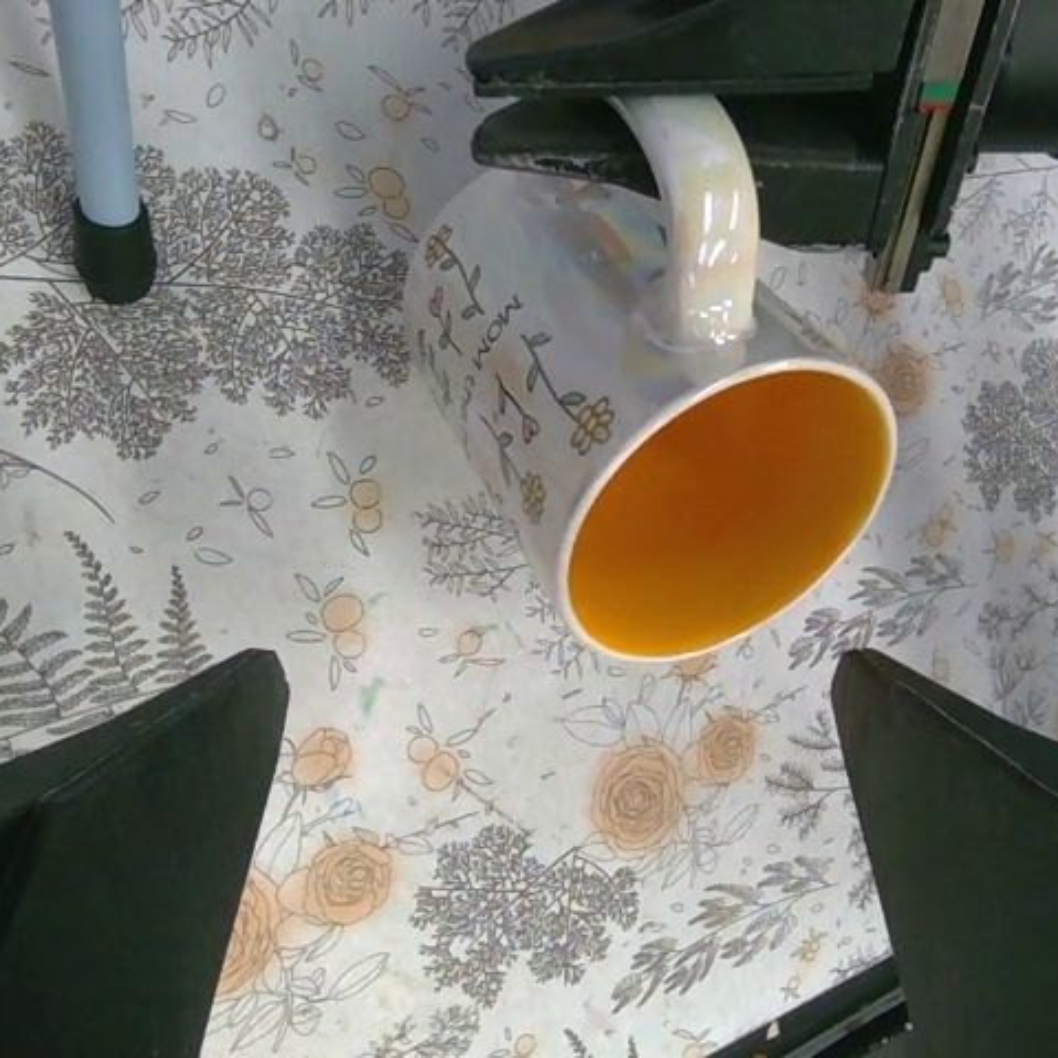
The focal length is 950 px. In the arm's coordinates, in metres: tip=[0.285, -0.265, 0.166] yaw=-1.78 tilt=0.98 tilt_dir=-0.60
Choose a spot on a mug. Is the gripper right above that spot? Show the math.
Mug: pixel (609, 435)
Going straight down, the gripper lands at: (310, 603)
Gap right in the picture ≈ 0.024 m
Gap up in the picture ≈ 0.039 m
Picture right, in the arm's axes = (cos(yaw), sin(yaw)) = (cos(-1.78), sin(-1.78)) = (-0.208, -0.978)
Picture up, in the arm's axes = (-sin(yaw), cos(yaw)) = (0.978, -0.208)
Move = gap right × picture right + gap up × picture up = 0.024 × (-0.208, -0.978) + 0.039 × (0.978, -0.208) = (0.033, -0.032) m
Target = tip + move = (0.285, -0.265) + (0.033, -0.032) = (0.318, -0.297) m
Distance to move = √(0.033² + (-0.032)²) = 0.046 m
Lined up (within 0.02 m)? 0.046 ≥ 0.02, so no
